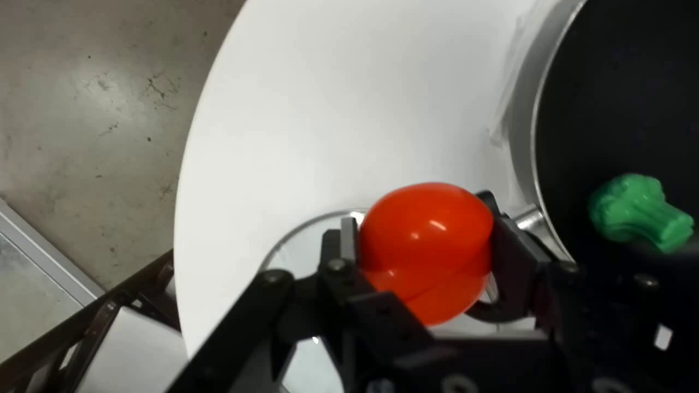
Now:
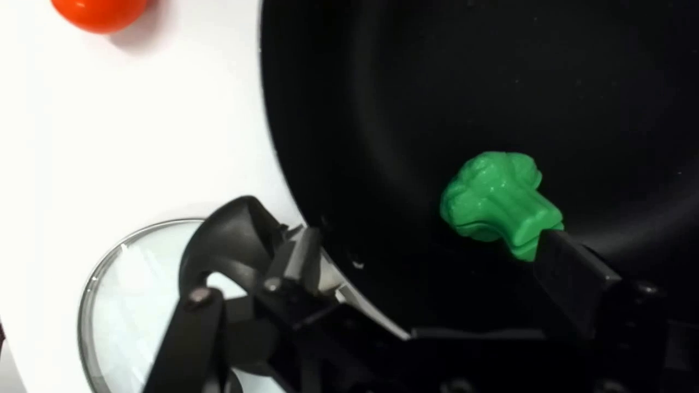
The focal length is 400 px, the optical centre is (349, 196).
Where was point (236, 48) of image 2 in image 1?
[426, 84]
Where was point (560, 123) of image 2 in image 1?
[677, 156]
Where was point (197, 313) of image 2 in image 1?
on the gripper
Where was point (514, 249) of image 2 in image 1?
[659, 243]
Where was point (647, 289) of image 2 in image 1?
on the gripper
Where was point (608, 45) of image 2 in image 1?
out of view
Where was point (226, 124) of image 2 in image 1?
[407, 139]
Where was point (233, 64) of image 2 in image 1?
[421, 95]
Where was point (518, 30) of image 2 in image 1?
[652, 88]
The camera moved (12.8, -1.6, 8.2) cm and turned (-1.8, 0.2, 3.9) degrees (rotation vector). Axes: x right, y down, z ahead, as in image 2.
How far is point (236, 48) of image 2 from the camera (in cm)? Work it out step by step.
Same point in image 1: (426, 84)
Lens distortion: small
With the camera's turn undone = (426, 84) rotated by (1.8, -0.2, -3.9) degrees = (417, 65)
Disparity in x = 417 - 236 = 181 px
Pixels from centre = 417 - 349 = 68 px
Depth = (focal length × move right - pixels from centre × move ahead) / disparity = (400 × 12.8 - 68 × 8.2) / 181 = (5120 - 557.6) / 181 = 4562.4 / 181 = 25.2 cm
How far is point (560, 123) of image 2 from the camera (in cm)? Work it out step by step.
Same point in image 1: (677, 156)
Lens distortion: small
With the camera's turn undone = (677, 156) rotated by (1.8, -0.2, -3.9) degrees = (672, 121)
Disparity in x = 672 - 560 = 112 px
Pixels from centre = 672 - 349 = 323 px
Depth = (focal length × move right - pixels from centre × move ahead) / disparity = (400 × 12.8 - 323 × 8.2) / 112 = (5120 - 2648.6) / 112 = 2471.4 / 112 = 22.1 cm
